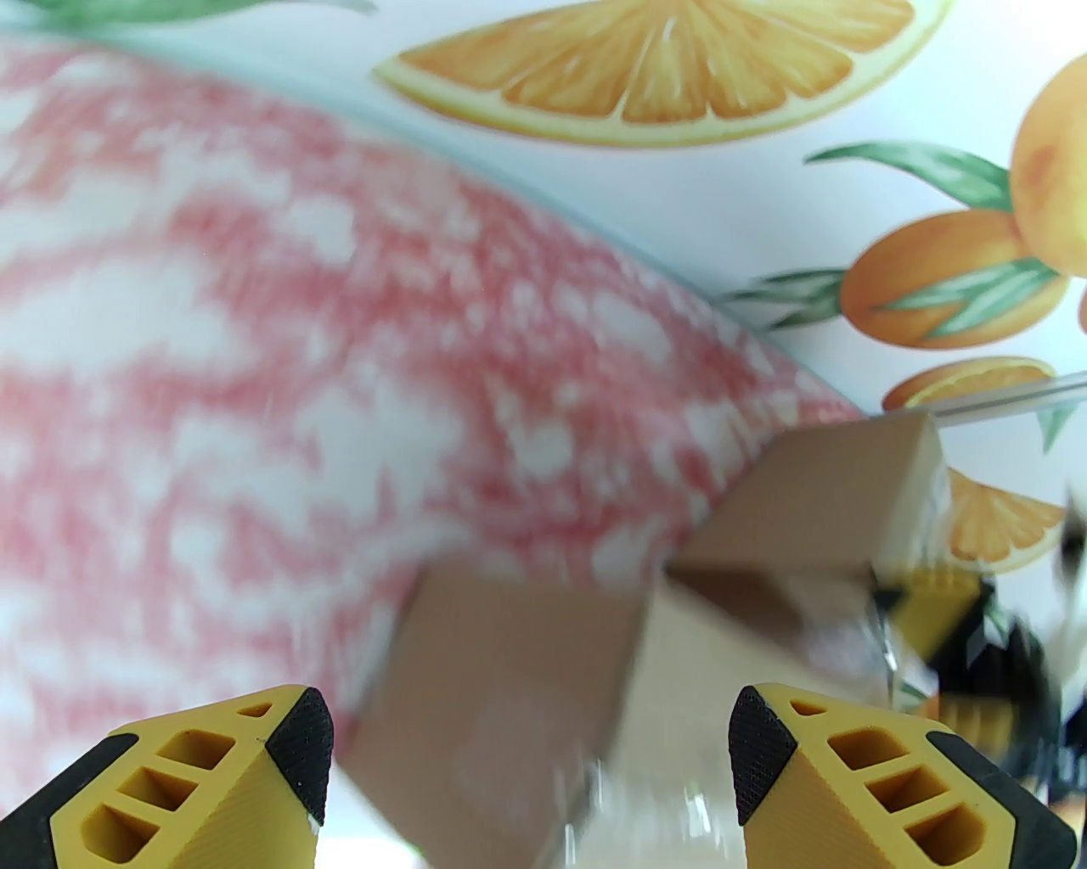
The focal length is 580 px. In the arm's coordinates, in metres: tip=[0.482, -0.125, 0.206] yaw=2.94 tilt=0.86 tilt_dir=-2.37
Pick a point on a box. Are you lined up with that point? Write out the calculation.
Box: pixel (509, 681)
Spot straight below the gripper: (273, 600)
Error right in the picture ≈ 0.065 m
Error up in the picture ≈ -0.021 m
Picture right, in the arm's axes = (cos(yaw), sin(yaw)) = (cos(2.94), sin(2.94)) = (-0.980, 0.200)
Picture up, in the arm's axes = (-sin(yaw), cos(yaw)) = (-0.200, -0.980)
Move = error right · picture right + error up · picture up = 0.065 · (-0.980, 0.200) + (-0.021) · (-0.200, -0.980) = (-0.060, 0.034) m
Target = tip + move = (0.482, -0.125) + (-0.060, 0.034) = (0.422, -0.091) m
Distance to move = √((-0.060)² + 0.034²) = 0.069 m
Lined up (within 0.02 m)? 0.069 ≥ 0.02, so no
